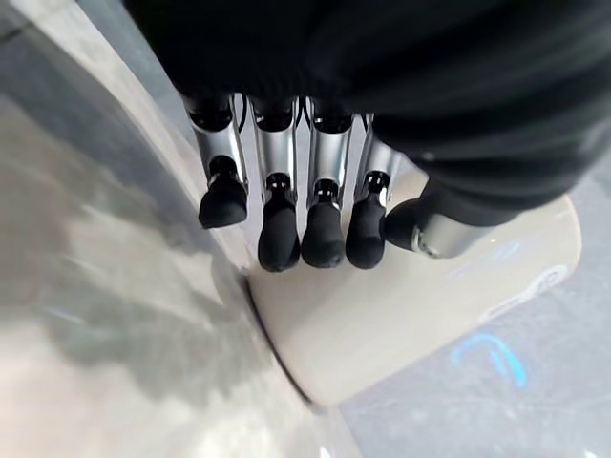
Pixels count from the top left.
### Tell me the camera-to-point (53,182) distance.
7.8 cm

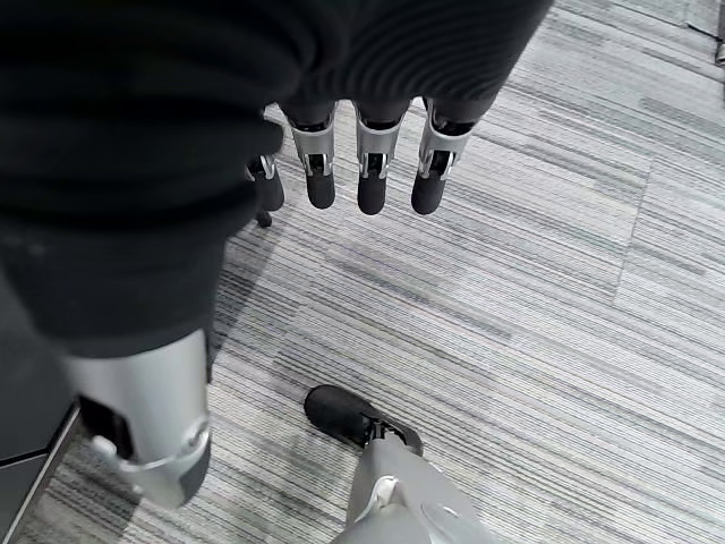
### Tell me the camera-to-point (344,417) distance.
54.3 cm

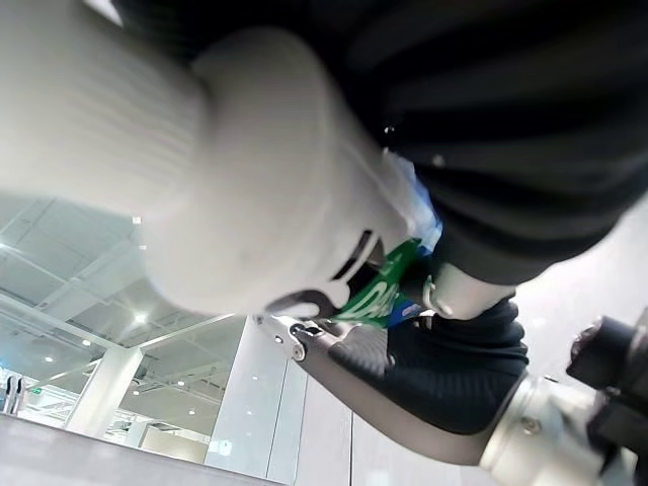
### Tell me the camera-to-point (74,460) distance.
35.2 cm

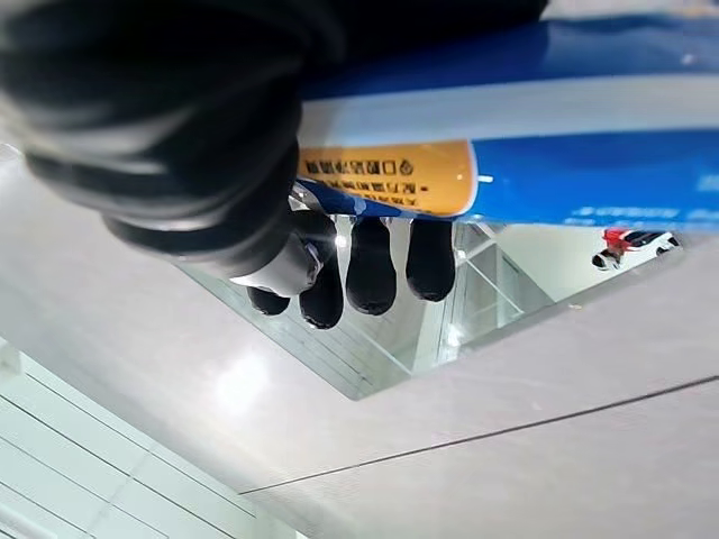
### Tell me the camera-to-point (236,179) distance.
6.2 cm

